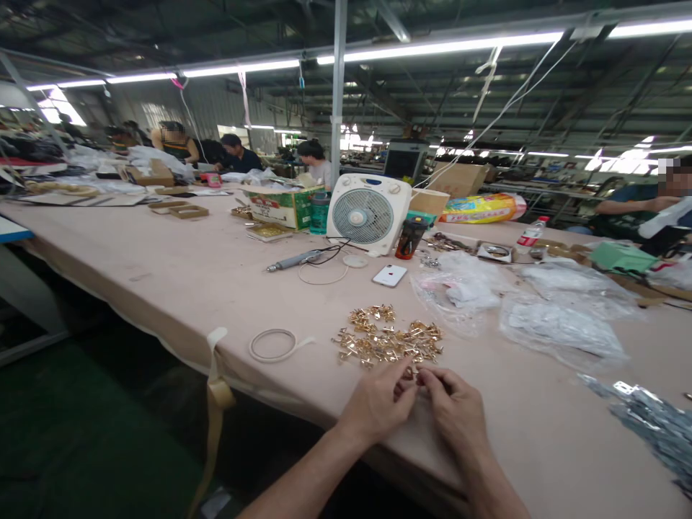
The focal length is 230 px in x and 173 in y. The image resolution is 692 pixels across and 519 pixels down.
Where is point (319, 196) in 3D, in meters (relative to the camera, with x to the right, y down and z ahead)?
(-0.116, -0.370, 0.997)

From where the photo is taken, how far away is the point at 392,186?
741mm

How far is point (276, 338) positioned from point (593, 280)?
1.02 meters

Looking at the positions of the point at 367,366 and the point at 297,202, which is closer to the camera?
the point at 367,366

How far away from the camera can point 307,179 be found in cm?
95.4

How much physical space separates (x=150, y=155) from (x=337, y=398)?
7.726ft

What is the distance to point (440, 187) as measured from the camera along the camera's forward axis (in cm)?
204.3

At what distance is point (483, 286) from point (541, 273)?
0.35m

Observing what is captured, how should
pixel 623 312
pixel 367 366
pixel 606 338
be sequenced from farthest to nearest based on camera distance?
pixel 623 312 → pixel 606 338 → pixel 367 366

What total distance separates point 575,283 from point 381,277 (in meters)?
0.65

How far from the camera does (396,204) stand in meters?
0.76

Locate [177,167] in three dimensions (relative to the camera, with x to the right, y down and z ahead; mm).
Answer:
(-1342, -983, 1811)

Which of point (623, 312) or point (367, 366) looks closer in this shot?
point (367, 366)

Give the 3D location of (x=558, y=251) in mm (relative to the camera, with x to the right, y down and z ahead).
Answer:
(925, -47, 957)

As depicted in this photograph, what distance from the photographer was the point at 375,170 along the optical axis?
5788mm

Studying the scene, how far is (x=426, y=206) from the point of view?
1.26m

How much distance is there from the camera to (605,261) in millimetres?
875

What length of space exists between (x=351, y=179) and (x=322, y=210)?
0.25 meters

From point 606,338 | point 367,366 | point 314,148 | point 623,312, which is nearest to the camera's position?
point 367,366

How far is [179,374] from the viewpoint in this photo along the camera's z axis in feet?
3.48

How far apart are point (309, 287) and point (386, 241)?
0.38 metres

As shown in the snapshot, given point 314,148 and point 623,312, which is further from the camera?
point 314,148

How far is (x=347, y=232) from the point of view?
91.9 centimetres
